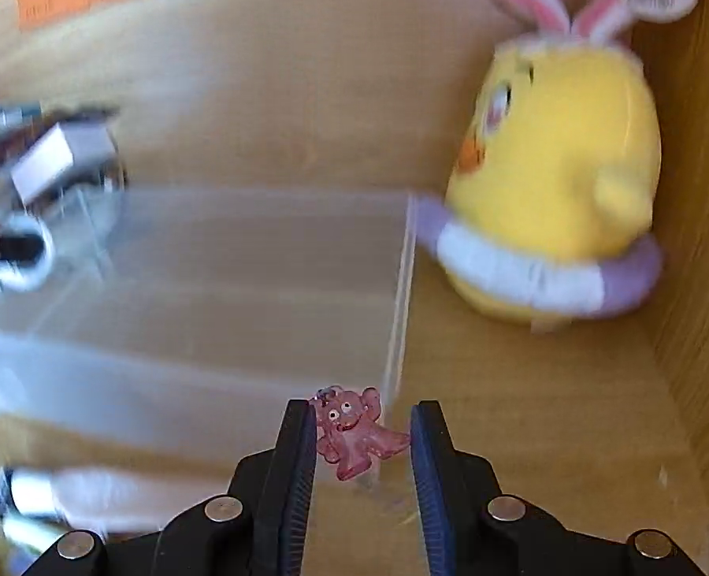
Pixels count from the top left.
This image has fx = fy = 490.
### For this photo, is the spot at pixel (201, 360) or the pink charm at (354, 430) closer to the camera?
Looks like the pink charm at (354, 430).

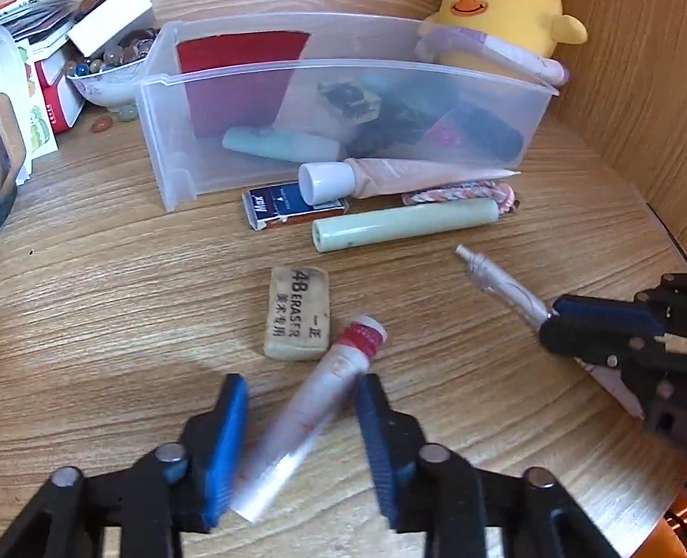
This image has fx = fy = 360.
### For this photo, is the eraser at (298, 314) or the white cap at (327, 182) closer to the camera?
Looks like the eraser.

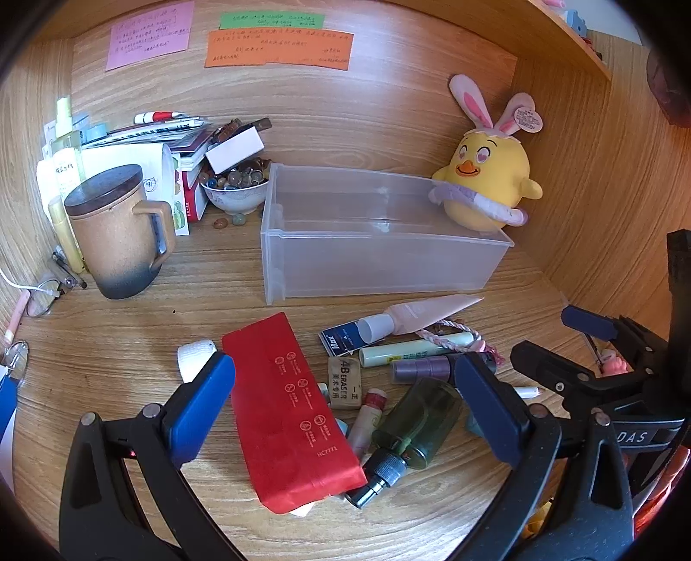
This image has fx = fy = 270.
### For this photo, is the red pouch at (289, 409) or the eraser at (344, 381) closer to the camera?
Looks like the red pouch.

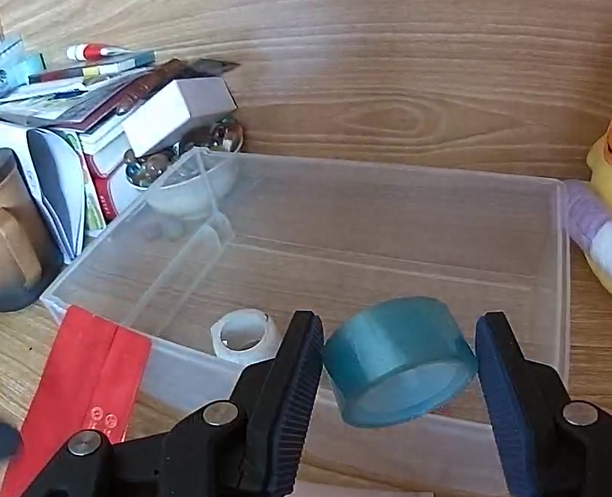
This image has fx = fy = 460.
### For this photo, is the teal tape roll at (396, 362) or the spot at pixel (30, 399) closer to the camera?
Looks like the teal tape roll at (396, 362).

